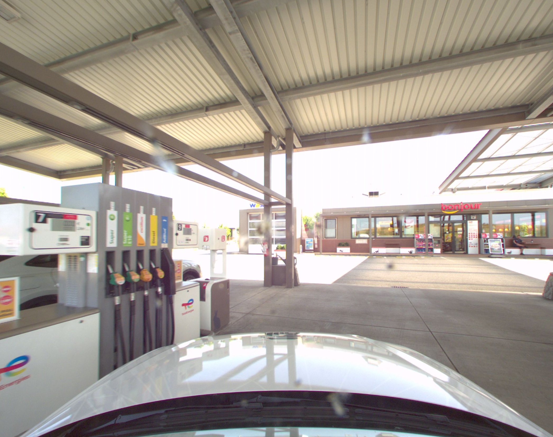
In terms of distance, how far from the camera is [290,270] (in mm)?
7533

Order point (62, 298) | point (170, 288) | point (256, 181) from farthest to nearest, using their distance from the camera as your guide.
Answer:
1. point (256, 181)
2. point (170, 288)
3. point (62, 298)

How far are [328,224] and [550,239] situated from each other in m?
15.0

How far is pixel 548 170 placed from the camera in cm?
1506

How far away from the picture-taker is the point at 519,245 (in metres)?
16.9

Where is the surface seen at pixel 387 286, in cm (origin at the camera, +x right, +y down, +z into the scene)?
(327, 200, 749)

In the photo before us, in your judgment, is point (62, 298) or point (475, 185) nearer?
point (62, 298)

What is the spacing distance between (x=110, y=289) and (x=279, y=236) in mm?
19060

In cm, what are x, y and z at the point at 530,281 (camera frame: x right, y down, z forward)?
(822, 201, 825)

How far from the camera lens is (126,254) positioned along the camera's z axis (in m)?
2.54

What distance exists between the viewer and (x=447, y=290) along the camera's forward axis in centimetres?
692

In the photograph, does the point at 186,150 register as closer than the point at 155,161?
Yes

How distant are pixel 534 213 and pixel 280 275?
22.1 meters

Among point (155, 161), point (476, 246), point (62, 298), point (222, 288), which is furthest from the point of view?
point (476, 246)

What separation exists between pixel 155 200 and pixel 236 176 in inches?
69.5

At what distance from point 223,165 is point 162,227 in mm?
1503

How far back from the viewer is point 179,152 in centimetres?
321

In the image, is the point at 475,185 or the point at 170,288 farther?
the point at 475,185

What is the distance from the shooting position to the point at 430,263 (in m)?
13.5

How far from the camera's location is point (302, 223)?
22259 mm

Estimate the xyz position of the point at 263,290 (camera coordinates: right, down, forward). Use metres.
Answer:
(-0.39, 2.09, 7.44)

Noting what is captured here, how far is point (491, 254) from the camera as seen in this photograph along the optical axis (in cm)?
1715

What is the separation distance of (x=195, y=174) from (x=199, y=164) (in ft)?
2.79
